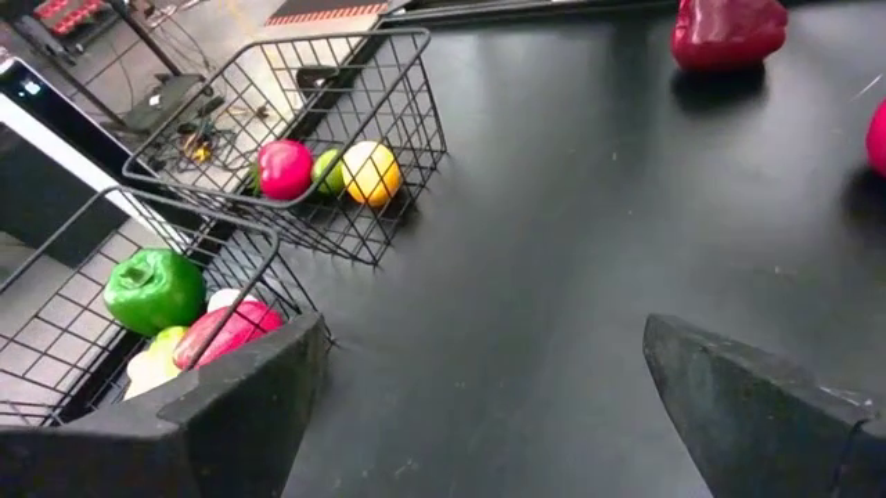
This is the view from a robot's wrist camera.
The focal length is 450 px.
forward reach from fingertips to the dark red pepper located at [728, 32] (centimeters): 32.0
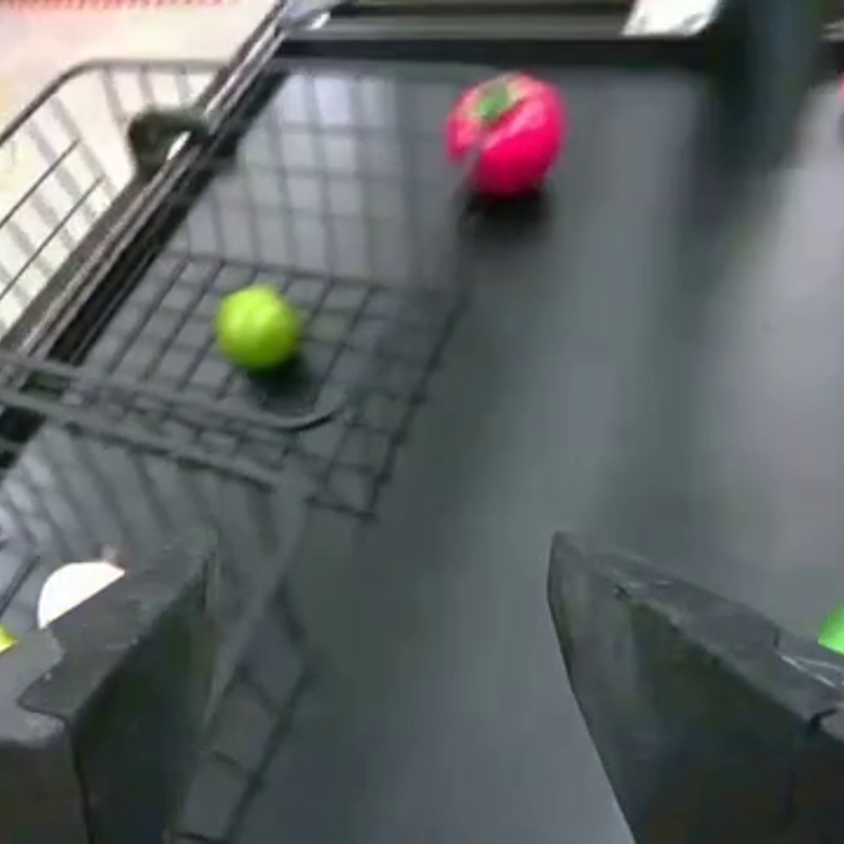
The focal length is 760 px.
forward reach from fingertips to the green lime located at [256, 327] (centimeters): 31.9
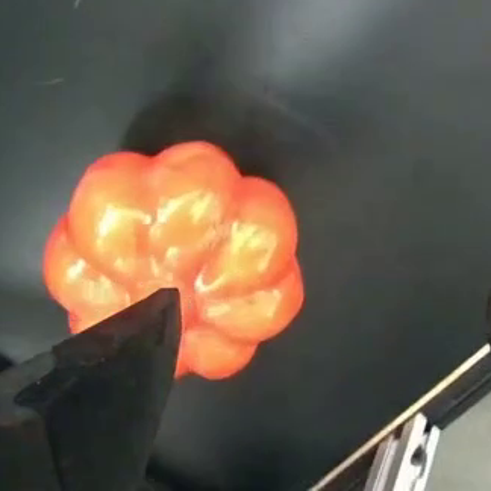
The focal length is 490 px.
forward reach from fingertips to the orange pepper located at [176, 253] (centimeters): 2.4
